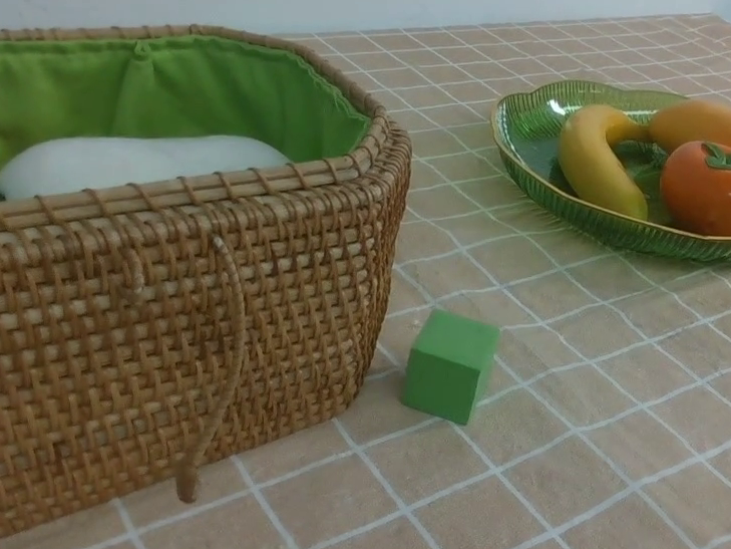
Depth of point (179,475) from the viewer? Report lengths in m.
0.365 m, roughly.

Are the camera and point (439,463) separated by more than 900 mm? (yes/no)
No

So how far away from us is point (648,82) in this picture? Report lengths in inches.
Roughly 36.8 in.

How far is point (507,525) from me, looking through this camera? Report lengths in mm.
I'd estimate 380 mm.

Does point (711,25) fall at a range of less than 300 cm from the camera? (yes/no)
Yes

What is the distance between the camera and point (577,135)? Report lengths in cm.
I'd say 65.2 cm.

